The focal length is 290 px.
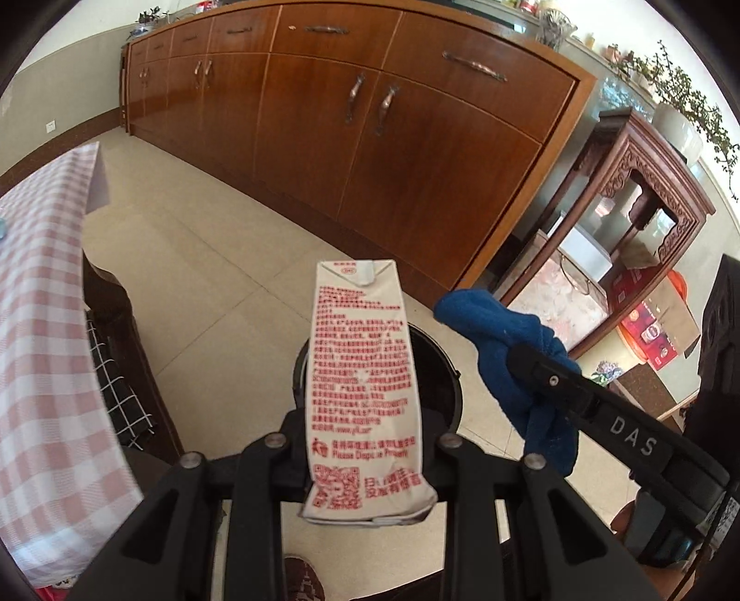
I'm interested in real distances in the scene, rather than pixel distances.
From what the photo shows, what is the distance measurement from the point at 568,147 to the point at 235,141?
3.677ft

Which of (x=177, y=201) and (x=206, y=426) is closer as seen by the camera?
(x=206, y=426)

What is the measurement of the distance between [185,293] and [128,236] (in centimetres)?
39.9

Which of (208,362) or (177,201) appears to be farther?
(177,201)

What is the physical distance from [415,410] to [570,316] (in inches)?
30.41

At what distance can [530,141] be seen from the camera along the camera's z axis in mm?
406

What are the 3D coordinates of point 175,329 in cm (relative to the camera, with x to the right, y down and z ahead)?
(-44.9, 3.5, 57.8)

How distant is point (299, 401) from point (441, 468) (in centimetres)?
28.4

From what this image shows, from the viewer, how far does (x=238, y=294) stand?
68.7 centimetres

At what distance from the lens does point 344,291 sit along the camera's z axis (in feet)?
0.334

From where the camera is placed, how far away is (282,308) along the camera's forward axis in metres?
0.700

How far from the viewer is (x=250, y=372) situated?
576mm

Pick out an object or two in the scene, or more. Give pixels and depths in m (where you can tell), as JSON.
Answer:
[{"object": "carved dark wooden stand", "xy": [638, 208]}, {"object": "flattened white milk carton", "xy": [363, 384], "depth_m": 0.079}, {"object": "pink-and-white checked cloth", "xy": [42, 324]}, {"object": "long brown wooden cabinet", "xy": [393, 139], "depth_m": 0.560}]

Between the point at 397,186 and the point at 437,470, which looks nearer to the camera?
the point at 437,470

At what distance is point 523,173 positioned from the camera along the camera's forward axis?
0.455 meters

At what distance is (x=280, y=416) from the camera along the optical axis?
538 mm

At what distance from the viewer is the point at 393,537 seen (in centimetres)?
43.5

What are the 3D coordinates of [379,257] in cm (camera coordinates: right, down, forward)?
(5.3, -16.6, 81.0)
